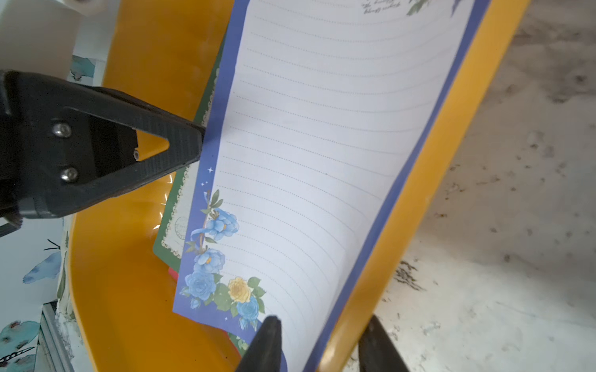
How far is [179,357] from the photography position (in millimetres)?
216

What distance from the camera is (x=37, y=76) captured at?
12.1 cm

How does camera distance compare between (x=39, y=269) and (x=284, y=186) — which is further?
(x=39, y=269)

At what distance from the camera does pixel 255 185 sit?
17.6 centimetres

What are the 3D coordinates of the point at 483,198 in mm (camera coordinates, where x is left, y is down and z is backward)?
(-88, 5, -122)

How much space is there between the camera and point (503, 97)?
4.65 inches

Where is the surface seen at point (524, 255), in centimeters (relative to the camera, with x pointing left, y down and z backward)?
(-10.0, 2.8, -11.2)

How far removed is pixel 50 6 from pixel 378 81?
157mm

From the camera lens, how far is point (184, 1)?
20.7cm

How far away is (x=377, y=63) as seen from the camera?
0.437 ft

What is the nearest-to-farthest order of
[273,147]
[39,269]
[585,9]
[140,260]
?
[585,9], [273,147], [140,260], [39,269]

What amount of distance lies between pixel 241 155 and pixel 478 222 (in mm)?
144

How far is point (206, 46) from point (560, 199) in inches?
9.84

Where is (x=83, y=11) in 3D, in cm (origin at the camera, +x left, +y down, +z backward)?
(10.5, -8.0, -13.5)

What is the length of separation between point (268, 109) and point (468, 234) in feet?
0.435

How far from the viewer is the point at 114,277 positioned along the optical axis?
251 mm

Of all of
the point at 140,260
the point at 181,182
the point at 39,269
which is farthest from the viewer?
the point at 39,269

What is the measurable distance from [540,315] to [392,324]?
66 millimetres

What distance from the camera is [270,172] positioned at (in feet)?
0.558

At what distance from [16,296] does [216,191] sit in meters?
0.591

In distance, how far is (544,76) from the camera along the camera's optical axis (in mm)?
110

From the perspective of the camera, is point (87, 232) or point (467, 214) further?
point (87, 232)

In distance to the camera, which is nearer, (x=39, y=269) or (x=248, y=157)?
(x=248, y=157)
